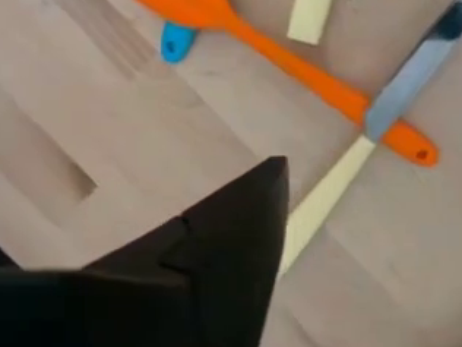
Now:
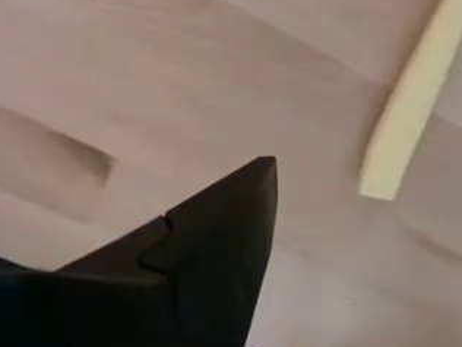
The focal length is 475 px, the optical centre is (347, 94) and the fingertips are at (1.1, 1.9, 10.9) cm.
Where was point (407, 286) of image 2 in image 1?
out of view
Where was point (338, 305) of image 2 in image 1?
out of view
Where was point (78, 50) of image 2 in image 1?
[105, 106]
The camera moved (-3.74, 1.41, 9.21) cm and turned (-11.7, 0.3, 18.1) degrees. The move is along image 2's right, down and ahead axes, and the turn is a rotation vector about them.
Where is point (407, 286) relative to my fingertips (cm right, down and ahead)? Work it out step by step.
Same point in image 1: out of view, so can't triangulate
Depth by eye ~ 25.0 cm
Right of the camera = (x - centre x) * depth / focal length = (407 - 347) * 25.0 / 475 = 3.2 cm
Down from the camera = (y - centre y) * depth / focal length = (286 - 94) * 25.0 / 475 = 10.1 cm
From the fingertips = (right, down, depth) - fingertips = (3.2, 10.1, 25.0) - (1.1, 1.9, 10.9) = (2.1, 8.2, 14.1) cm
Is that point where the fingertips would close? no
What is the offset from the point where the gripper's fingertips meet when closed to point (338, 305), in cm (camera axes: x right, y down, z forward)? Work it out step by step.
Same point in image 1: out of view, so can't triangulate
Depth by eye ~ 25.7 cm
Right of the camera = (x - centre x) * depth / focal length = (338 - 347) * 25.7 / 475 = -0.5 cm
Down from the camera = (y - centre y) * depth / focal length = (305 - 94) * 25.7 / 475 = 11.4 cm
From the fingertips = (right, down, depth) - fingertips = (-0.5, 11.4, 25.7) - (1.1, 1.9, 10.9) = (-1.6, 9.5, 14.8) cm
Is that point where the fingertips would close? no
